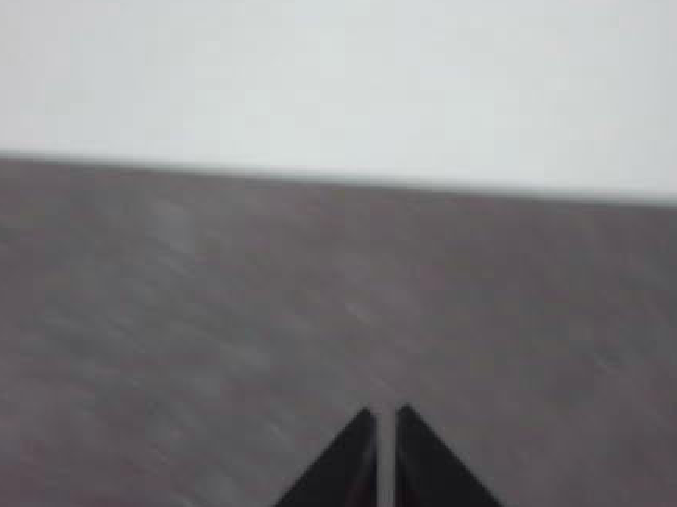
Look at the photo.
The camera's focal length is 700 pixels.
- the surface at x=158, y=506 distance from lens: 33.7 cm
- the surface at x=304, y=124 observed depth: 71.7 cm
- the surface at x=36, y=167–the surface at x=175, y=361 distance: 40.3 cm
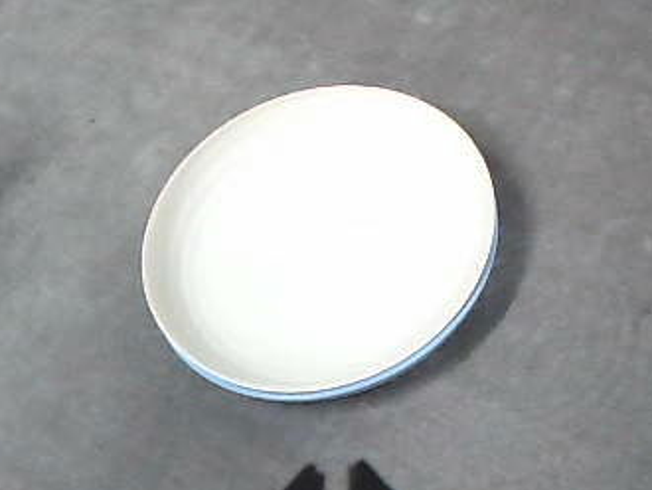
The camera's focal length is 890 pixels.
- the surface at x=465, y=358 distance from lens: 45.6 cm
- the surface at x=303, y=186 observed depth: 54.4 cm
- the surface at x=396, y=429–the surface at x=285, y=277 distance: 11.5 cm
